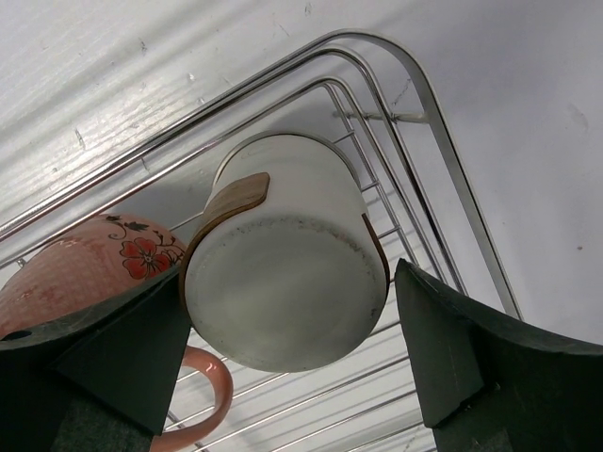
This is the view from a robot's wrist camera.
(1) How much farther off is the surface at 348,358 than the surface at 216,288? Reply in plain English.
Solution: The additional distance from the camera to the surface at 348,358, beyond the surface at 216,288, is 15.6 cm.
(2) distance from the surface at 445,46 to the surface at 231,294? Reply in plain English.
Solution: The surface at 445,46 and the surface at 231,294 sit about 16.9 cm from each other.
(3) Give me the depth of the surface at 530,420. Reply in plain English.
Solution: The distance between the lens and the surface at 530,420 is 6.1 cm.
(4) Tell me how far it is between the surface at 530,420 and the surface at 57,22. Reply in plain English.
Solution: Straight-line distance, the surface at 530,420 to the surface at 57,22: 24.1 cm.
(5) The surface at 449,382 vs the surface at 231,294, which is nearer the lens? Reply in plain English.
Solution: Of the surface at 449,382 and the surface at 231,294, the camera is closer to the surface at 449,382.
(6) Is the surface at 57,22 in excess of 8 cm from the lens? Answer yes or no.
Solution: yes
